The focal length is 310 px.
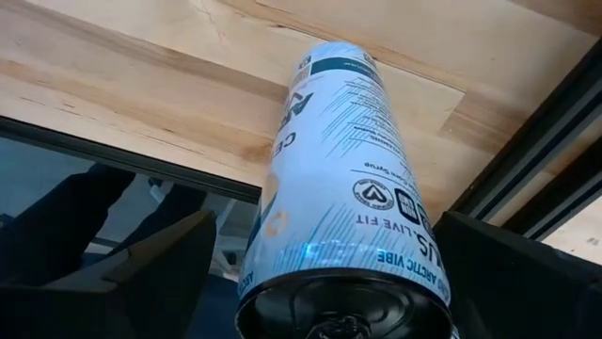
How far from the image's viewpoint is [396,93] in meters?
0.20

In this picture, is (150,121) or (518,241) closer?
(518,241)

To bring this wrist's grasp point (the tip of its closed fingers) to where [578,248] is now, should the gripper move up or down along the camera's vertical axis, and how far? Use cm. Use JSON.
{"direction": "down", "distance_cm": 5.2}

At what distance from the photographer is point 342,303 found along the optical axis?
3.13 inches

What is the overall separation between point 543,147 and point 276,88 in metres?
0.18

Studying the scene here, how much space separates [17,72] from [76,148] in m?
0.06

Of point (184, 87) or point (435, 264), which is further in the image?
point (184, 87)

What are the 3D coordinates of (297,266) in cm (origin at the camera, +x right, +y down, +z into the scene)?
(-0.2, 2.4, 7.4)

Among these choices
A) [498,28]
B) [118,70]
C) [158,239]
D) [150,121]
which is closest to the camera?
[158,239]

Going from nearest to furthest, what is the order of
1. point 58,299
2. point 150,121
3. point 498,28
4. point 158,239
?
point 58,299
point 158,239
point 498,28
point 150,121

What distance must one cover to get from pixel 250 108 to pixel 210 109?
3.0cm

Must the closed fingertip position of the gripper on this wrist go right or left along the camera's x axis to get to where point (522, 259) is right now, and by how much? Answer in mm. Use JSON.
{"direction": "right", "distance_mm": 41}

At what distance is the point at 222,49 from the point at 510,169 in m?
0.22

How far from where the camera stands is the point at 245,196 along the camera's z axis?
0.896 feet

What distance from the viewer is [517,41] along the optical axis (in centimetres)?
17.9

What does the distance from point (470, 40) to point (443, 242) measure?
0.14m

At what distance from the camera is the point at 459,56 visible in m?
0.19

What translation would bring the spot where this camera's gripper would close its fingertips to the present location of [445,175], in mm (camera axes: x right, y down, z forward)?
(102, -13, 138)

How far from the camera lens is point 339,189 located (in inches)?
3.53

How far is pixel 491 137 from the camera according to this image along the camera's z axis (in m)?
0.22

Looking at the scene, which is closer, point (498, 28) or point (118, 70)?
point (498, 28)

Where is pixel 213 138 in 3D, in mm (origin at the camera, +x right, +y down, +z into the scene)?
(-72, -24, 237)

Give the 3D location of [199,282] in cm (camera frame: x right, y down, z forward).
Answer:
(-3.2, 3.4, 9.2)

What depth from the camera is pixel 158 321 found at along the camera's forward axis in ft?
0.23

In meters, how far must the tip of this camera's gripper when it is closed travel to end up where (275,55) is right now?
0.13

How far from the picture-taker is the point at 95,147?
0.813 ft

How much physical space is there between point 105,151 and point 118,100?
0.05 m
